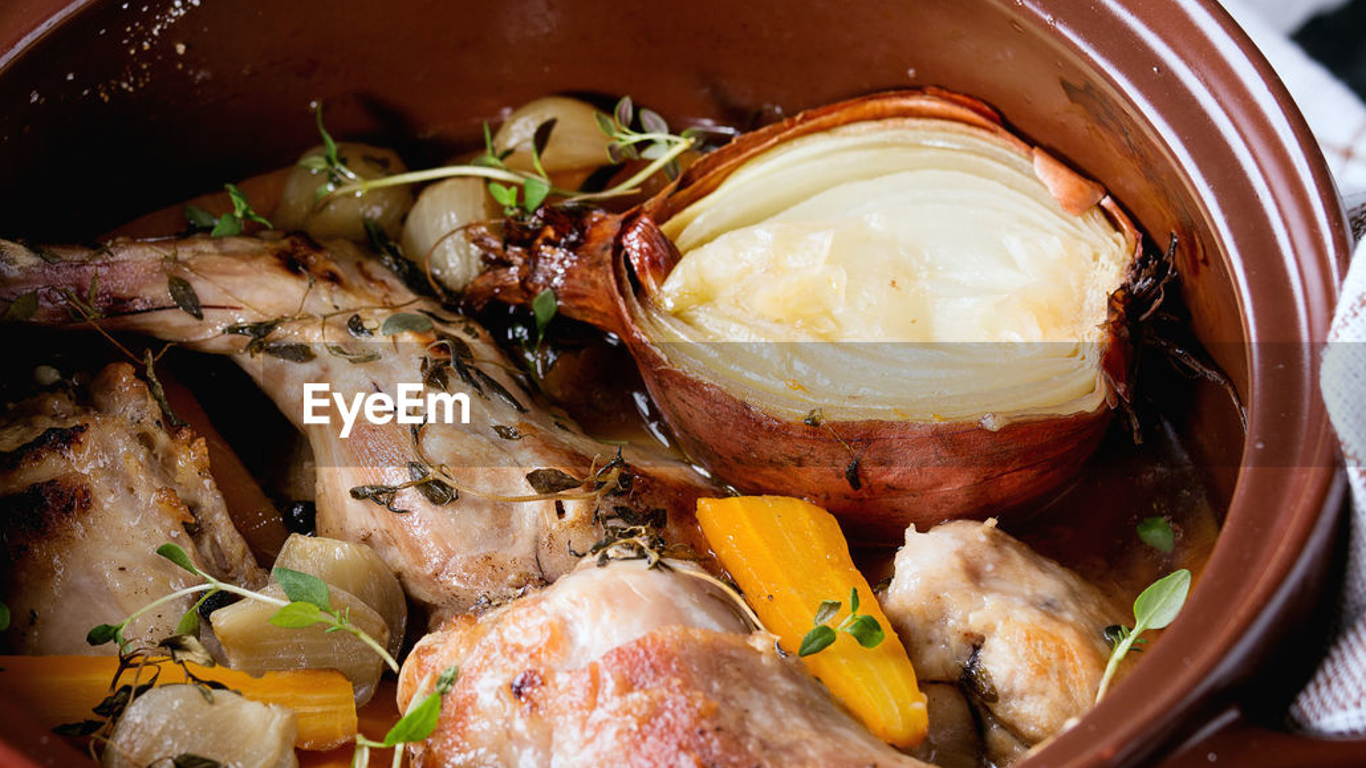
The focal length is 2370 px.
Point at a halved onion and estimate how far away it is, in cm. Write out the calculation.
Pixel: (866, 309)
Endpoints: (479, 279), (1125, 334)
Span in the image = sqrt((1125 - 479)^2 + (334 - 279)^2) = 648 px
True span ≈ 11.0 cm
Distance = focal length * true span / span in the image = 2370 * 11.0 / 648 = 40.2 cm
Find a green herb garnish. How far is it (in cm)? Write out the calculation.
Pixel: (285, 617)
Endpoints: (88, 630), (387, 650)
Span in the image = sqrt((387 - 88)^2 + (650 - 630)^2) = 300 px
True span ≈ 4.5 cm
Distance = focal length * true span / span in the image = 2370 * 4.5 / 300 = 35.5 cm
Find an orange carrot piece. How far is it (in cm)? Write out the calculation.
Pixel: (796, 593)
Endpoints: (734, 498), (922, 740)
Span in the image = sqrt((922 - 734)^2 + (740 - 498)^2) = 306 px
True span ≈ 4.9 cm
Distance = focal length * true span / span in the image = 2370 * 4.9 / 306 = 38.0 cm
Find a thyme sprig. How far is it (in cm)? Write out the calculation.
Pixel: (527, 182)
Endpoints: (305, 169), (699, 141)
Span in the image = sqrt((699 - 305)^2 + (169 - 141)^2) = 395 px
True span ≈ 7.3 cm
Distance = focal length * true span / span in the image = 2370 * 7.3 / 395 = 43.8 cm
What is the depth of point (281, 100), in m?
0.439
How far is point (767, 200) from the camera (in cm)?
41.6
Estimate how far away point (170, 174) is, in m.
0.440
